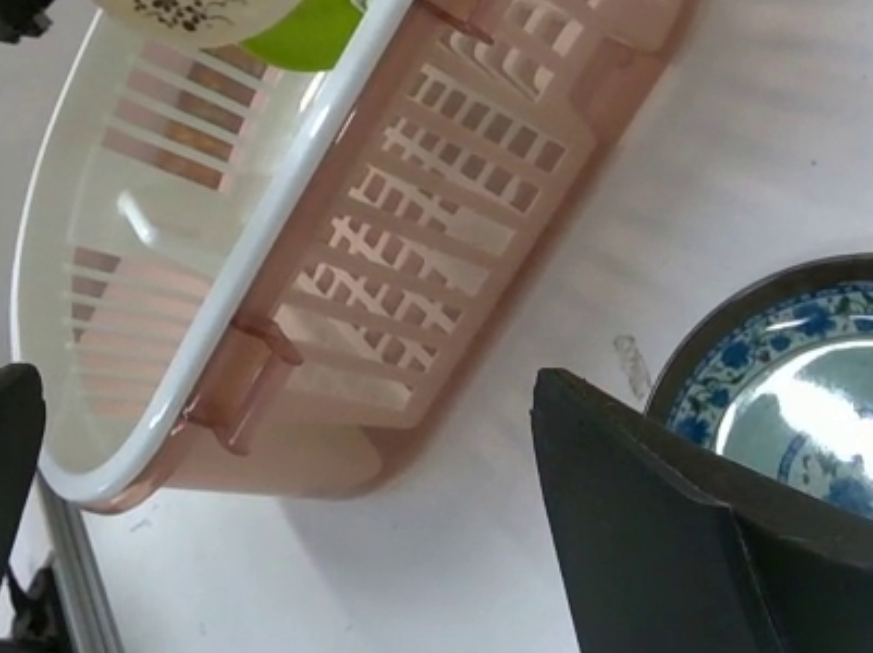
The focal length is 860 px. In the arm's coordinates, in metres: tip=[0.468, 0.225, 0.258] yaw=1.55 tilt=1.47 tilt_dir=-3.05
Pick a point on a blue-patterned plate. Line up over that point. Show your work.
Blue-patterned plate: at (843, 377)
Spot straight below the gripper: (840, 576)
Gap right in the picture ≈ 0.021 m
Gap up in the picture ≈ 0.062 m
Picture right, in the arm's axes = (cos(yaw), sin(yaw)) = (cos(1.55), sin(1.55)) = (0.021, 1.000)
Picture up, in the arm's axes = (-sin(yaw), cos(yaw)) = (-1.000, 0.021)
Move = gap right × picture right + gap up × picture up = 0.021 × (0.021, 1.000) + 0.062 × (-1.000, 0.021) = (-0.062, 0.022) m
New position = tip + move = (0.468, 0.225) + (-0.062, 0.022) = (0.406, 0.247) m
Distance to move = √((-0.062)² + 0.022²) = 0.066 m
Lined up already (within 0.02 m)? 0.066 ≥ 0.02, so no
